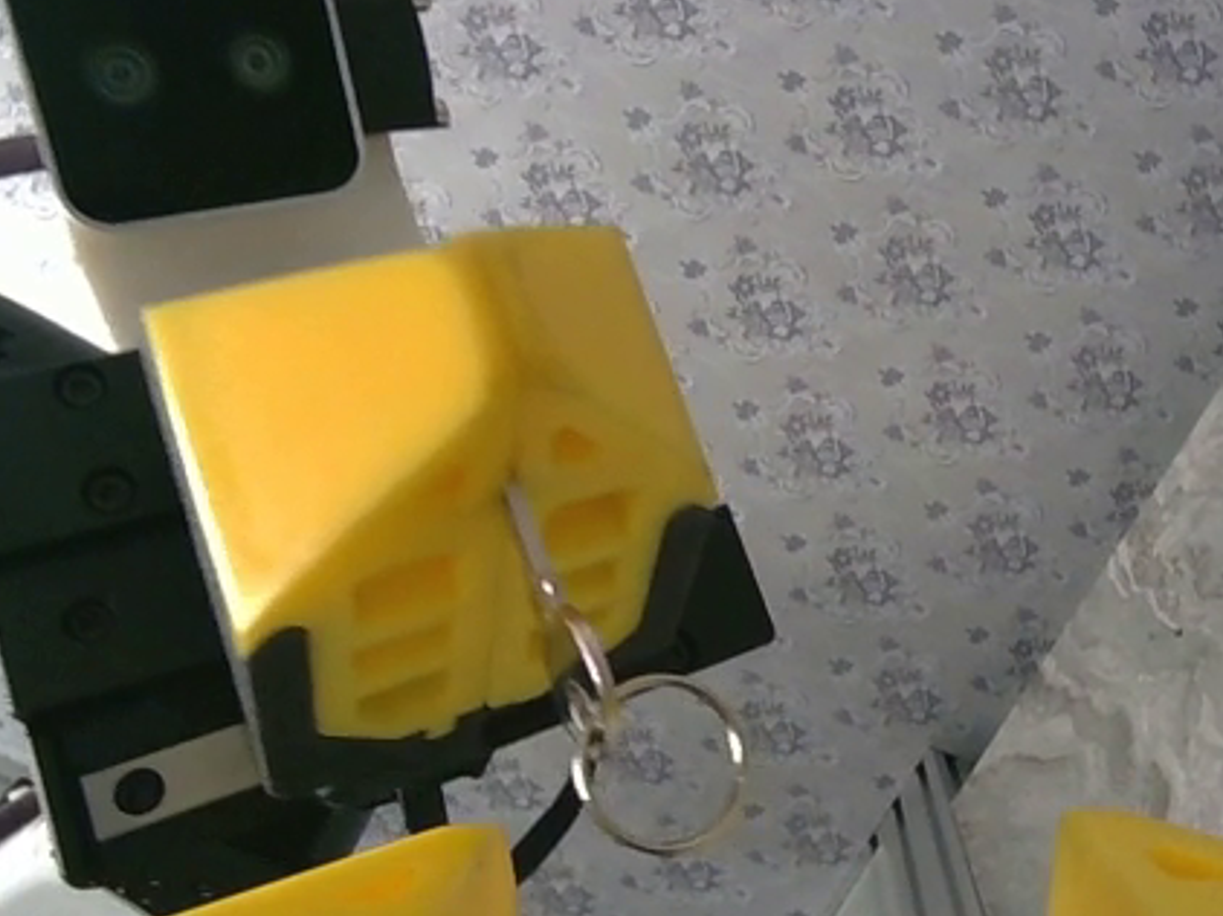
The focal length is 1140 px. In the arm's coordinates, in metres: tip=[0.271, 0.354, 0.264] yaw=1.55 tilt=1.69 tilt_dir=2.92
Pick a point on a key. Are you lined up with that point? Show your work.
Key: pixel (534, 575)
Going straight down, the gripper lands: right of the image
Gap right in the image ≈ 0.002 m
Gap up in the image ≈ 0.026 m
Image right, in the arm's axes = (cos(yaw), sin(yaw)) = (cos(1.55), sin(1.55)) = (0.021, 1.000)
Image up, in the arm's axes = (-sin(yaw), cos(yaw)) = (-1.000, 0.021)
Move = gap right × image right + gap up × image up = 0.002 × (0.021, 1.000) + 0.026 × (-1.000, 0.021) = (-0.026, 0.003) m
Target = tip + move = (0.271, 0.354) + (-0.026, 0.003) = (0.245, 0.357) m
Length of the move = √((-0.026)² + 0.003²) = 0.026 m
Lined up (within 0.02 m)? 0.026 ≥ 0.02, so no
